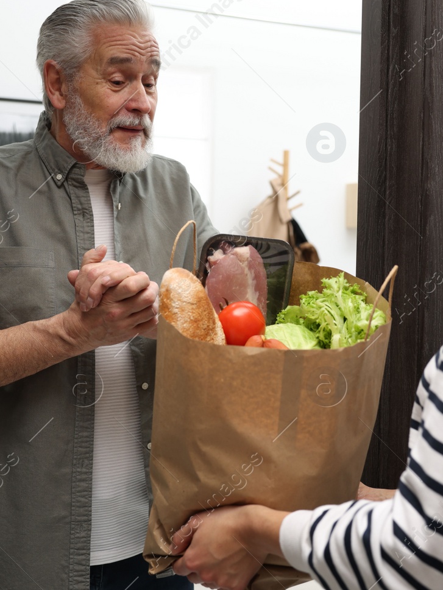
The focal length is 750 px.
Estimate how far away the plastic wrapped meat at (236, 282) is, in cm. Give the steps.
Endpoints: (221, 242), (221, 309)
Physical size: about 9.4 cm
Size in pixels = 309 - 242 = 67 px
Depth = focal length * physical size / size in pixels = 750 * 9.4 / 67 = 105.2 cm
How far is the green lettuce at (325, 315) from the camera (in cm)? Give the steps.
Endpoints: (290, 349), (363, 290)
Physical size: about 11.9 cm
Size in pixels = sqrt((363 - 290)^2 + (349 - 290)^2) = 94 px
Depth = focal length * physical size / size in pixels = 750 * 11.9 / 94 = 94.9 cm
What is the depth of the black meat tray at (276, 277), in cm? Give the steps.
Endpoints: (197, 274), (292, 274)
Physical size: about 13.6 cm
Size in pixels = 292 - 197 = 95 px
Depth = focal length * physical size / size in pixels = 750 * 13.6 / 95 = 107.4 cm
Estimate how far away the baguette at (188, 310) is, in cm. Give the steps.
Endpoints: (175, 267), (209, 342)
Physical size: about 9.6 cm
Size in pixels = sqrt((209 - 175)^2 + (342 - 267)^2) = 82 px
Depth = focal length * physical size / size in pixels = 750 * 9.6 / 82 = 87.8 cm
